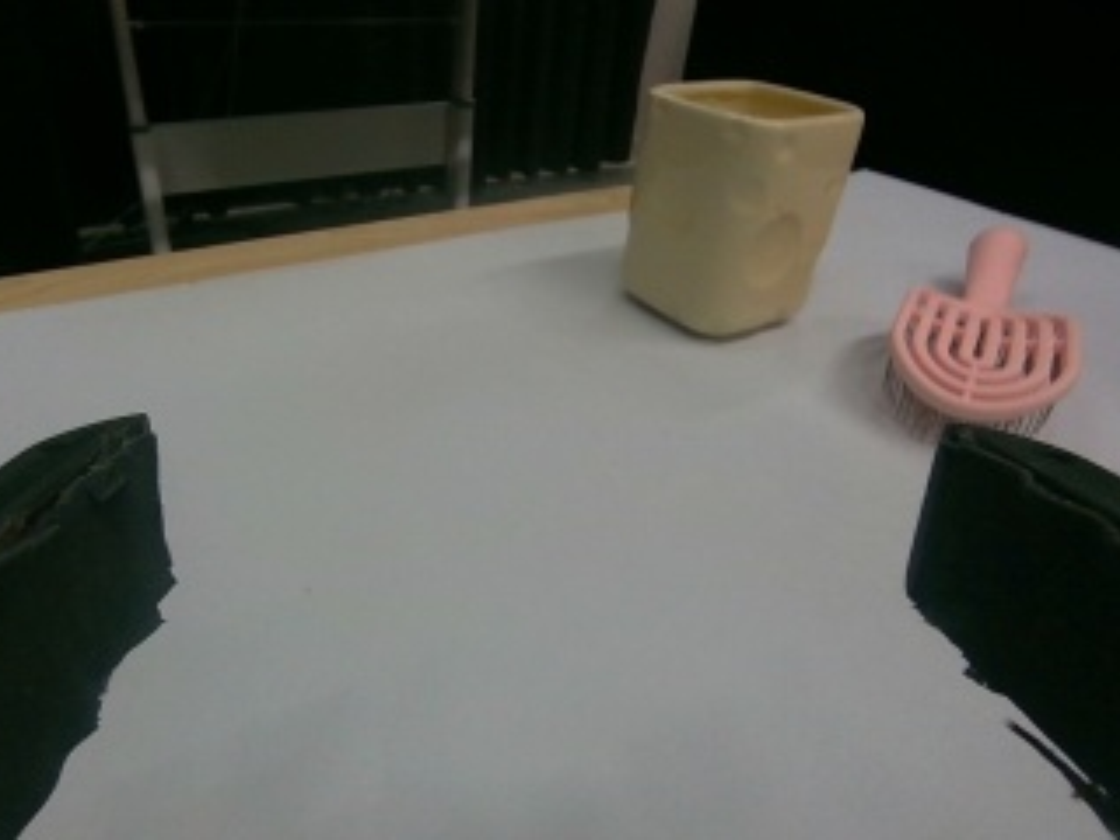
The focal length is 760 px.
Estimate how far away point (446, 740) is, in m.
0.201
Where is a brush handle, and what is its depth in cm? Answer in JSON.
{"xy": [999, 246], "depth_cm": 44.3}
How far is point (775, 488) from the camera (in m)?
0.296
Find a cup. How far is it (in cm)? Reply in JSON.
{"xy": [747, 155], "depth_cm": 33.9}
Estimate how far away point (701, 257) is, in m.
0.374
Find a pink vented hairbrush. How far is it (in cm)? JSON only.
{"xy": [981, 358], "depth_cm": 33.2}
